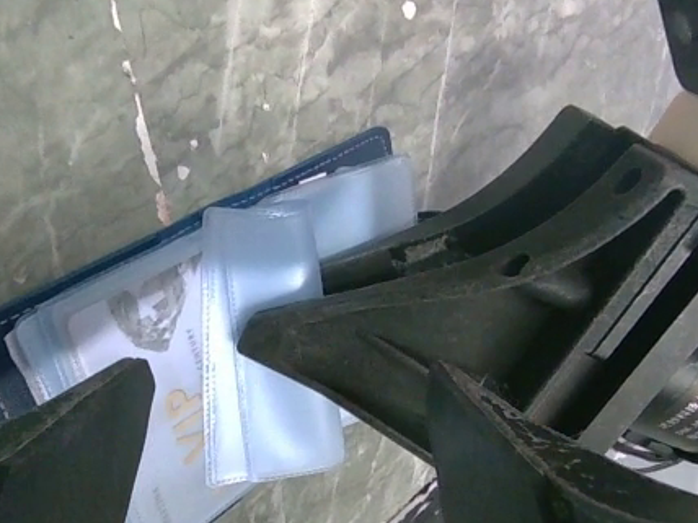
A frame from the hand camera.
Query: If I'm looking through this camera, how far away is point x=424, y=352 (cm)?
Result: 18.1cm
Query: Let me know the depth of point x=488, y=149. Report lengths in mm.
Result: 299mm
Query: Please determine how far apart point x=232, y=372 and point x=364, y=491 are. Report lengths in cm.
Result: 12.4cm
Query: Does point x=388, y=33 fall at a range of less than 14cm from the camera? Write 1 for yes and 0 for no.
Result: 0
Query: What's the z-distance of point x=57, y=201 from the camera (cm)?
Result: 16.0cm
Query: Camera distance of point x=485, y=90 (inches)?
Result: 11.3in
